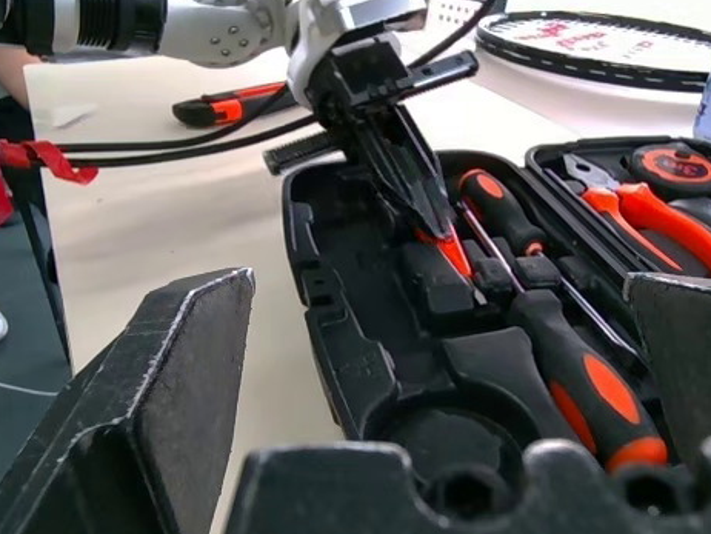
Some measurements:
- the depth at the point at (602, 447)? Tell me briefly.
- 7.7 inches from the camera.
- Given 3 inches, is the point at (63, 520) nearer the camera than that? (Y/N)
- Y.
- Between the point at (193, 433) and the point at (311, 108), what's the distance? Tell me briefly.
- About 10.7 inches apart.
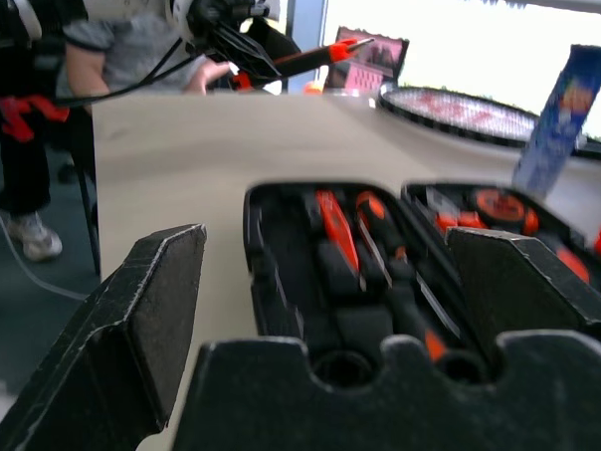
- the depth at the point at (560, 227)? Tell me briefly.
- 13.8 inches from the camera.
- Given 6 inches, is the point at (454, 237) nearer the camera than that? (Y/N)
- Y.
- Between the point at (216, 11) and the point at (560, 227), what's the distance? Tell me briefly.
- About 14.3 inches apart.
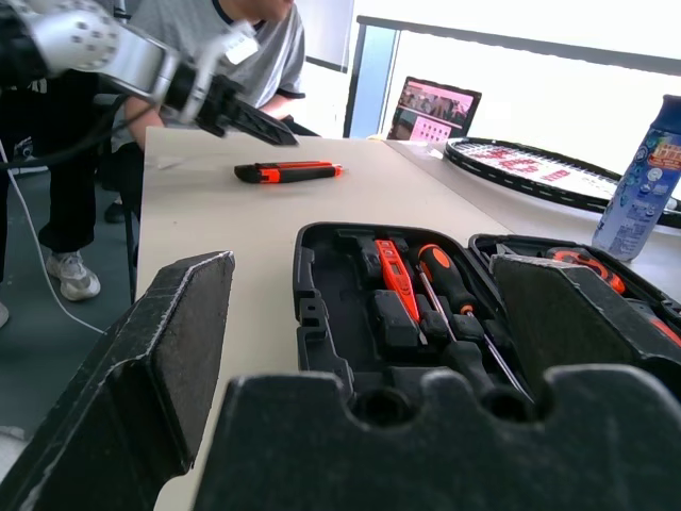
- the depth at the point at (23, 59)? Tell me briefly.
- 12.7 inches from the camera.
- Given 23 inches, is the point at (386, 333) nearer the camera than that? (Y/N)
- Y.
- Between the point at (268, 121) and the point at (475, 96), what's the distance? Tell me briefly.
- About 28.5 inches apart.
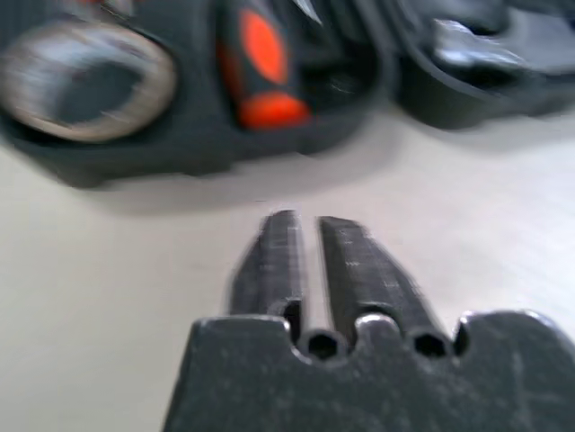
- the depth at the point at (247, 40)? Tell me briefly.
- 5.3 inches from the camera.
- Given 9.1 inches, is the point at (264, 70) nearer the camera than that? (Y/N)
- Y.
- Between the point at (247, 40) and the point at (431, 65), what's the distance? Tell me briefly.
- About 2.9 inches apart.
